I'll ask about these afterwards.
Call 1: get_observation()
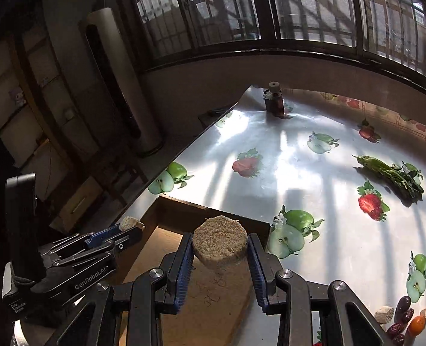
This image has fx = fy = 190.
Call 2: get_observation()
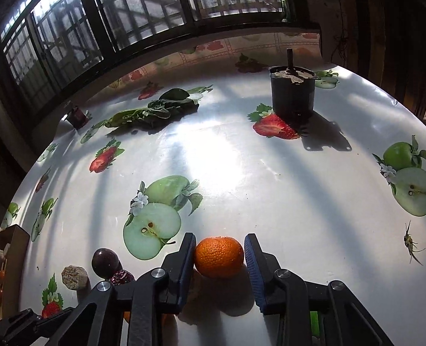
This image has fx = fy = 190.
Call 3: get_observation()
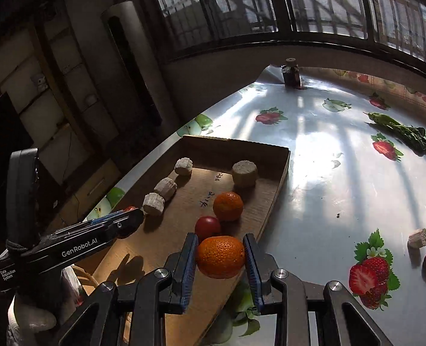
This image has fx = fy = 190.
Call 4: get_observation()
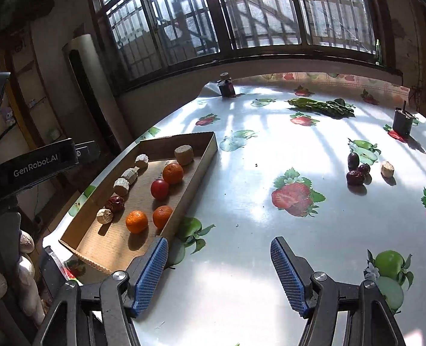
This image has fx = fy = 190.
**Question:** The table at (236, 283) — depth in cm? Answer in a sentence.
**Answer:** The camera is 15.9 cm from the table at (236, 283).

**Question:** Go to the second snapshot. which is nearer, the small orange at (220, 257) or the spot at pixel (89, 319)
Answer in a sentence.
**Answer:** The spot at pixel (89, 319) is the nearer one.

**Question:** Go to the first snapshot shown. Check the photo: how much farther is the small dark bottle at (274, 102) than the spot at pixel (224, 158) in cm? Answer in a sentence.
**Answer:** The small dark bottle at (274, 102) is 7.9 cm farther back.

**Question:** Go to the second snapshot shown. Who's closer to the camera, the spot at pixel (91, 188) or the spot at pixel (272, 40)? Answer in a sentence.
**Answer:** The nearer one is the spot at pixel (91, 188).

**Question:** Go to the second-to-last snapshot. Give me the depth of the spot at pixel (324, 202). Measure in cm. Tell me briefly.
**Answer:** Close to 20.3 cm.

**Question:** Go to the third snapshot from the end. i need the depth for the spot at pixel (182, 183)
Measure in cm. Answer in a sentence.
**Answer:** I'd estimate 18.1 cm.

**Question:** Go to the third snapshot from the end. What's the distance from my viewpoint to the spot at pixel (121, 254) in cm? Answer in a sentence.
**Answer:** The depth is 14.0 cm.

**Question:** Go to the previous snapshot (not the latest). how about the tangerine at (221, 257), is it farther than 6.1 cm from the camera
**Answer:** Yes

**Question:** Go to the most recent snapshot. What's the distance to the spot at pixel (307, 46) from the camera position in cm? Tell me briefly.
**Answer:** About 98.2 cm from the camera.

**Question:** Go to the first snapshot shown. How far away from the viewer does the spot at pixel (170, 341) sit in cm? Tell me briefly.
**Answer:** 16.3 cm, roughly.

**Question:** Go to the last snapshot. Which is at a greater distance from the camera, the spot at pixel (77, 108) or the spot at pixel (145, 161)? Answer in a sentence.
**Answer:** The spot at pixel (77, 108) lies farther out.

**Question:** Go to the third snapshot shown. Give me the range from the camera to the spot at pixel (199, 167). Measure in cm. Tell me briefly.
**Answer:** Around 31.4 cm.

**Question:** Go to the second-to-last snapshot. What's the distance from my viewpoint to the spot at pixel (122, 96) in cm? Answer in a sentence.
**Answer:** The spot at pixel (122, 96) sits about 164.1 cm away.

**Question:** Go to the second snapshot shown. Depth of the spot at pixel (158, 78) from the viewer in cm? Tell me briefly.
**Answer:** About 45.5 cm.

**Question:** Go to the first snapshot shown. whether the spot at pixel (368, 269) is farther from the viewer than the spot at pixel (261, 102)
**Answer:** No

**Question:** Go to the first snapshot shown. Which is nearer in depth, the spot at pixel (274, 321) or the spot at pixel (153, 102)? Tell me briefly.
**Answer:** Looks like the spot at pixel (274, 321).

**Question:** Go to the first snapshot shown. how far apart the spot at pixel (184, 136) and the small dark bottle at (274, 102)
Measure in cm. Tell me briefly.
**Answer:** ~160.1 cm

